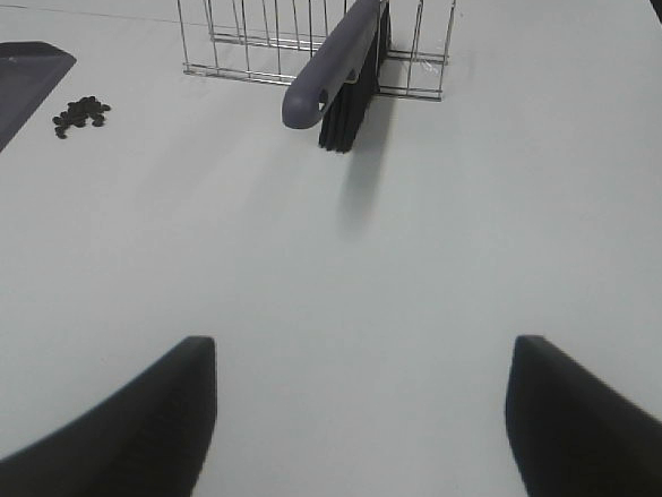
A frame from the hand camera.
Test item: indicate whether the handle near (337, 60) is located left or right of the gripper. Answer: left
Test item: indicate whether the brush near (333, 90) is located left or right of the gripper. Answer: left
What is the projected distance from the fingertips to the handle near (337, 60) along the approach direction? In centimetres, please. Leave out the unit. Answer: 37.1
